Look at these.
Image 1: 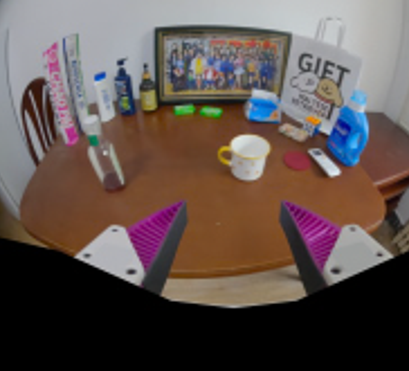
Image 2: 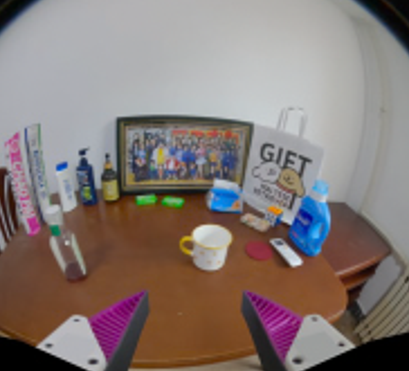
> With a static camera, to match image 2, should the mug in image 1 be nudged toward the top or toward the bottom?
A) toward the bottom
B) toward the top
A
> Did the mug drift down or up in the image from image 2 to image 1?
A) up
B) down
A
